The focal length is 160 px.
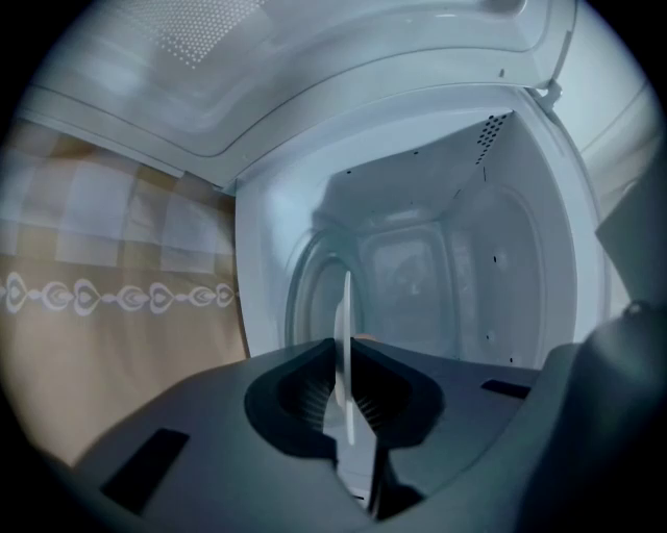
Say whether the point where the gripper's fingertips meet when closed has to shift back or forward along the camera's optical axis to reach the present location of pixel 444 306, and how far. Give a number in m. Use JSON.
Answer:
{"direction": "forward", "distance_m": 0.150}

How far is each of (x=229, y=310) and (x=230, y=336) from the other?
0.79 inches

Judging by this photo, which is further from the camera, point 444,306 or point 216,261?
point 444,306

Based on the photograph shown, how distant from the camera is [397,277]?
30.0 cm

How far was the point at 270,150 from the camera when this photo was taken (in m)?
0.08

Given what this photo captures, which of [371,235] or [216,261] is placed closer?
[216,261]

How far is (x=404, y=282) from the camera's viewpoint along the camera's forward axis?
11.58 inches

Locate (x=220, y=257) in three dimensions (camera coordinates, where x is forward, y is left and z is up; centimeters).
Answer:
(10.4, 8.8, 0.6)

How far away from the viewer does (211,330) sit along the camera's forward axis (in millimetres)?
88

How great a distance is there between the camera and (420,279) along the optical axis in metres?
0.28

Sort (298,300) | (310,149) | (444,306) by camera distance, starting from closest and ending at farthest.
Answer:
(310,149) → (298,300) → (444,306)

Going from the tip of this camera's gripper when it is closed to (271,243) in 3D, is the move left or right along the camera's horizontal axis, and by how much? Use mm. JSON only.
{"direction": "left", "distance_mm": 52}

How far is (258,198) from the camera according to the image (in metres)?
0.10

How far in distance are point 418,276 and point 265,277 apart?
280 millimetres

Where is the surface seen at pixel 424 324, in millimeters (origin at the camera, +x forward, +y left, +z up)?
(275, -176, -117)

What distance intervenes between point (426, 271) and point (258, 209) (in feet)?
0.96

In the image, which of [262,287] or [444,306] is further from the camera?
[444,306]

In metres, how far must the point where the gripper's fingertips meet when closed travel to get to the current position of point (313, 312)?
0.04

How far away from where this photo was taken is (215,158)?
0.243 ft

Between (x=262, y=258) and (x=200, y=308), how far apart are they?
0.185 ft

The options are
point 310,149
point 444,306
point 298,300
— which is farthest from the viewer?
point 444,306

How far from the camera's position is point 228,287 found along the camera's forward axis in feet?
0.35

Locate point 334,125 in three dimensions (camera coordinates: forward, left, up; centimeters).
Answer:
(7.0, 0.1, 7.7)

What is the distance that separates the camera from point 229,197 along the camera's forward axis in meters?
0.12

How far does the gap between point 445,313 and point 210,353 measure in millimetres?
348

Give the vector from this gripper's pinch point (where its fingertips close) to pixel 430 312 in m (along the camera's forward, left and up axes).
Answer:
(0.162, -0.178, -0.040)
